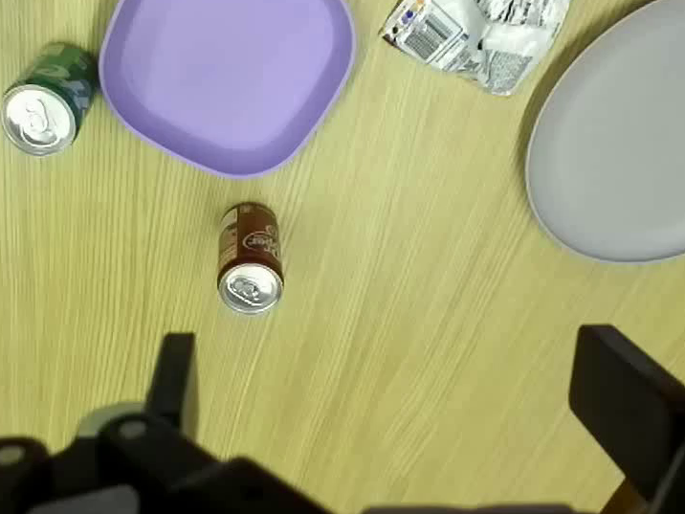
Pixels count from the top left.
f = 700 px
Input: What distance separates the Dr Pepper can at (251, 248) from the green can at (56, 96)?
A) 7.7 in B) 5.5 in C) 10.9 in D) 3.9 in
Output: A)
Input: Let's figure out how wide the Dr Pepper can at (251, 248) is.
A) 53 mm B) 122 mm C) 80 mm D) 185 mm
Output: A)
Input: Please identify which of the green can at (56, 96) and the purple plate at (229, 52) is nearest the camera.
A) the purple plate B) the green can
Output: B)
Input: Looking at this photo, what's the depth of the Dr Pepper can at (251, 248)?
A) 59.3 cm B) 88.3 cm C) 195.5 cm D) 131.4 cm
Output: A)
